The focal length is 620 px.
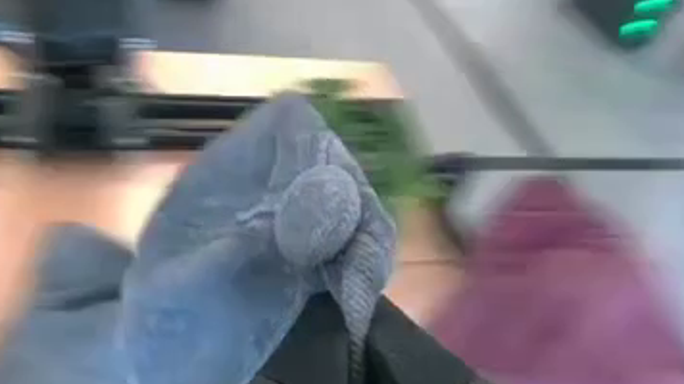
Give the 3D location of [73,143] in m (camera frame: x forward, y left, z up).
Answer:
(0.607, 0.268, 0.049)

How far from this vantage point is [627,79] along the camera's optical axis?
127.54 inches

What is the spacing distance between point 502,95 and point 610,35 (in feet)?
3.653

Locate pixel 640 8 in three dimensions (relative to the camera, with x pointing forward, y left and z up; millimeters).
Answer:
(3402, -1510, 927)

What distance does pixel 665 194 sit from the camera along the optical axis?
2.563 meters

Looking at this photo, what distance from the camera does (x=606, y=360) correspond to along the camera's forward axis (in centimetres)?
38.3

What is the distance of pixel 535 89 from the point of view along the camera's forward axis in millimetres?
2946

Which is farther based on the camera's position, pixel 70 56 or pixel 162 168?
pixel 162 168

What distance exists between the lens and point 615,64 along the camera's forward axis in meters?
3.340

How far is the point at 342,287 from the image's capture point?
0.102 m

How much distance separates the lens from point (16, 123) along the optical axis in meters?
0.596

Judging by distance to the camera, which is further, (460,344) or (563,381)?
(460,344)

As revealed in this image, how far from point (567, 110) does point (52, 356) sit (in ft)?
9.105

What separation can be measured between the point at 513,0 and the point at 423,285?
334.9 cm

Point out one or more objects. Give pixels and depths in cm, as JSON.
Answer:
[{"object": "top button", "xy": [319, 217], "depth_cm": 10.5}, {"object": "red cap", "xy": [569, 304], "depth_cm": 40.1}]

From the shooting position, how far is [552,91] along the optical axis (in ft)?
9.746

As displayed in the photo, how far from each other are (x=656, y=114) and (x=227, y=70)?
276.3 cm

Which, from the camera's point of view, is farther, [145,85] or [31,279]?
[145,85]
